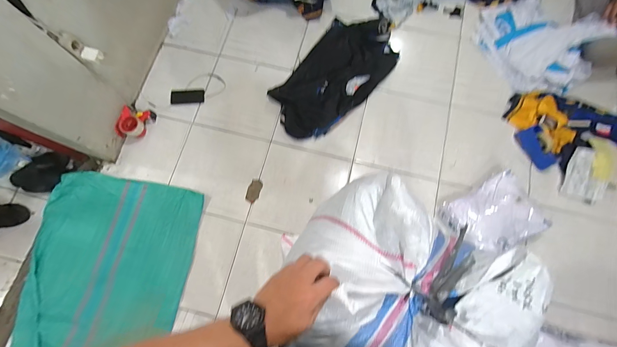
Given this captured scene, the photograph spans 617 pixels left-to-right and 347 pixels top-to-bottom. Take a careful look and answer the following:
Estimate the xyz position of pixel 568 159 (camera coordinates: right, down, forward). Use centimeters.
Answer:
(118.2, -6.2, 137.9)

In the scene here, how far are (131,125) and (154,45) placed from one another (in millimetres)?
441

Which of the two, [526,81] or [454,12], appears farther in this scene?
[454,12]

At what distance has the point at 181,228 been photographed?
4.449ft

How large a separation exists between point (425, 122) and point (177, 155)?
122.5 centimetres

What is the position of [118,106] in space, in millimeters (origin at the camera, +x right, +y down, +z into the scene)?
(-863, -305, 1370)

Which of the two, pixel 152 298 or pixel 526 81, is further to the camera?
pixel 526 81

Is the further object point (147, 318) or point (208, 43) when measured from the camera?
point (208, 43)

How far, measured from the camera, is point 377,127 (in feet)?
4.855

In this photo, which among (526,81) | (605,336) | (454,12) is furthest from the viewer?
(454,12)

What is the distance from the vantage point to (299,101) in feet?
4.838

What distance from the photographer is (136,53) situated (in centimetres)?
142.0

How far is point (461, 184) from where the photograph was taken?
1.376 meters

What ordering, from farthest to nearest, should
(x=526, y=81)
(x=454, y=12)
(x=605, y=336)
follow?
1. (x=454, y=12)
2. (x=526, y=81)
3. (x=605, y=336)

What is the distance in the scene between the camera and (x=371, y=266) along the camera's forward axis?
49.2 centimetres

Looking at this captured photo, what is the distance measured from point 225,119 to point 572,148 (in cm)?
162.9

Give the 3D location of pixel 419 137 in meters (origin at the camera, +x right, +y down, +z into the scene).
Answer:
(0.541, -0.174, 1.474)

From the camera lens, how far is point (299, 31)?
1610mm

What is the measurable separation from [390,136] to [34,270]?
171.7 cm

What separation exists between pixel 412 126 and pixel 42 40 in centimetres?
146.9

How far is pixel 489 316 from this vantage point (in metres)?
0.457

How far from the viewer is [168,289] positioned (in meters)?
1.281

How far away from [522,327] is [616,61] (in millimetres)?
1784
